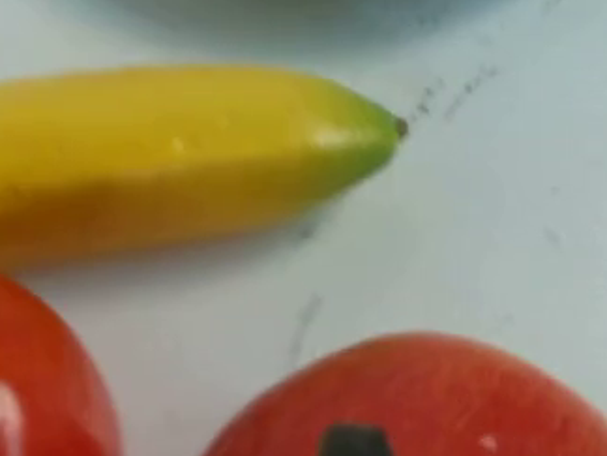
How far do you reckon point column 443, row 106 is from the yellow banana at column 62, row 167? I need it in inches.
3.6in
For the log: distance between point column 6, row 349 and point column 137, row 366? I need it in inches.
2.8in
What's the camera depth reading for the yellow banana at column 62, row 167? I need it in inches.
8.7in
